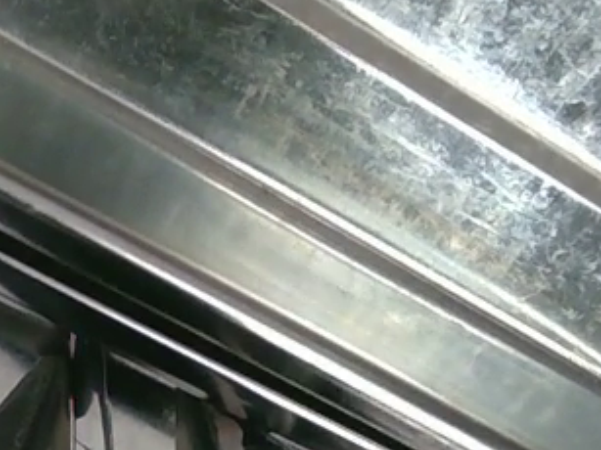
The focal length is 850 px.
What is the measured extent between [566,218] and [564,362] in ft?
0.09

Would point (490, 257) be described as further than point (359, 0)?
Yes

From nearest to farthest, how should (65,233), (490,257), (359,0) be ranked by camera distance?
(65,233)
(359,0)
(490,257)

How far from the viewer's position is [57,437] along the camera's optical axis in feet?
0.40

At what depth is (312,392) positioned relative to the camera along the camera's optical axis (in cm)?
12.0

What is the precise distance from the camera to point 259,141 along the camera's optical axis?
0.442ft

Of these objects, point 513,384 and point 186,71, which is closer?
point 186,71

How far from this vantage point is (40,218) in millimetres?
97

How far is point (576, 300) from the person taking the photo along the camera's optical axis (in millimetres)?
153

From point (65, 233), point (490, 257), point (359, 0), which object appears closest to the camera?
point (65, 233)

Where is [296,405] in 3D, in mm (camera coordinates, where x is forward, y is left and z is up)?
(122, 1, -26)

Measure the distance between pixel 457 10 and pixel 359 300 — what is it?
0.156ft

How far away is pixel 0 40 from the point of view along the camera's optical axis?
12.3 cm

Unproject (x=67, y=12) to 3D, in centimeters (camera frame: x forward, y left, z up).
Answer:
(12.3, 3.5, 3.2)

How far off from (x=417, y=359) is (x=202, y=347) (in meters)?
0.05

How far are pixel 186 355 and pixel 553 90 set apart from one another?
68mm

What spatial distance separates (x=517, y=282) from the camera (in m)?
0.15

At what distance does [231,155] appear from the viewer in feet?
0.44

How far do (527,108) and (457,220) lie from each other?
20 millimetres

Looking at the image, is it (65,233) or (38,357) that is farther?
(38,357)

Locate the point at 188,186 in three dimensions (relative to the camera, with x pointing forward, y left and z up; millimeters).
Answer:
(134, 18, 6)

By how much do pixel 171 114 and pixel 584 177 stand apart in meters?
0.07

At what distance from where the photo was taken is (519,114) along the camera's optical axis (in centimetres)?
13.7
